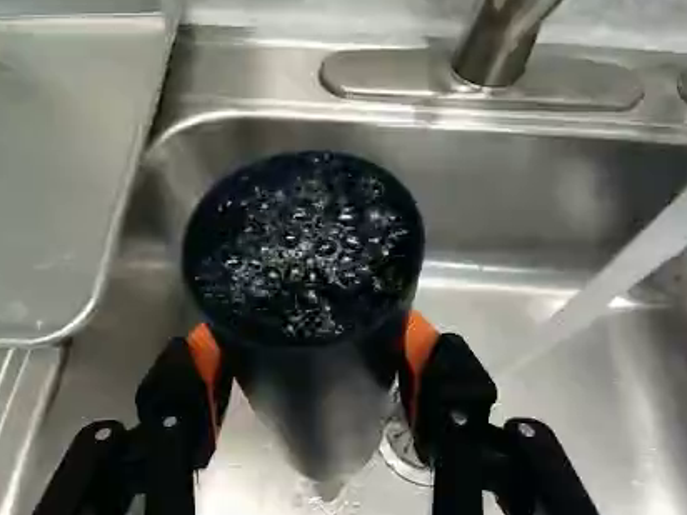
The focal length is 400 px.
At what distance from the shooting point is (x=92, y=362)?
247mm

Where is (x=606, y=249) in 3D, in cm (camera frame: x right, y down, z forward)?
(27.9, -0.9, 44.9)

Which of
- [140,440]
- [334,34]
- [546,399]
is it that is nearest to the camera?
[140,440]

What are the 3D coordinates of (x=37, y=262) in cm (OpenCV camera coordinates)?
(-19.4, 0.3, 23.6)

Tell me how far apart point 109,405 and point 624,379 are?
486 mm

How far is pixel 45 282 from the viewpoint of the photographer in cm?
22.9

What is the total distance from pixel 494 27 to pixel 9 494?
0.401 meters

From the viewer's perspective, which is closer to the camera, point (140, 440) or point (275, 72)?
point (140, 440)

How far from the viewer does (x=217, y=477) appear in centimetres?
37.9

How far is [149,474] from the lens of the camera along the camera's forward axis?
105 millimetres

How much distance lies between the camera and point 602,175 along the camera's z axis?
36.0cm

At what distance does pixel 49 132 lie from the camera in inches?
11.26

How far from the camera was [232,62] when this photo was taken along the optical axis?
334 mm

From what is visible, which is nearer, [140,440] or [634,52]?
[140,440]

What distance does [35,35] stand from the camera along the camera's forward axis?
33.8 cm

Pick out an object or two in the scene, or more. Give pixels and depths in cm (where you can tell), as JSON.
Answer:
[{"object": "faucet", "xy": [521, 14], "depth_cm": 25.7}, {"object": "sink", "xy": [596, 479]}, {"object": "cup", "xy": [304, 249]}, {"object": "running stream", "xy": [654, 249], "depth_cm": 14.1}]

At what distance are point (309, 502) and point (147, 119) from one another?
1.195 feet

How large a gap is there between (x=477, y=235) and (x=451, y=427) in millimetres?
341
